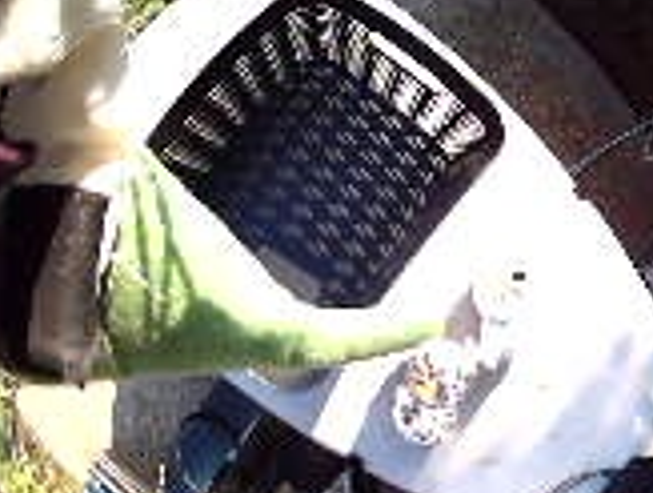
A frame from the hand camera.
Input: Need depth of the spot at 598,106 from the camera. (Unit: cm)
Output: About 82.7 cm from the camera.
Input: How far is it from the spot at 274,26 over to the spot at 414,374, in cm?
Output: I'd say 45.1 cm.
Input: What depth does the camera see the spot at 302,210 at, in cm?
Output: Roughly 41.7 cm.
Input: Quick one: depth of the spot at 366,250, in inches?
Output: Estimated at 16.0 in.
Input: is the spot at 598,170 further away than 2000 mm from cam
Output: No.
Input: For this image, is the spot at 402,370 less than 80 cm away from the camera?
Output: Yes.
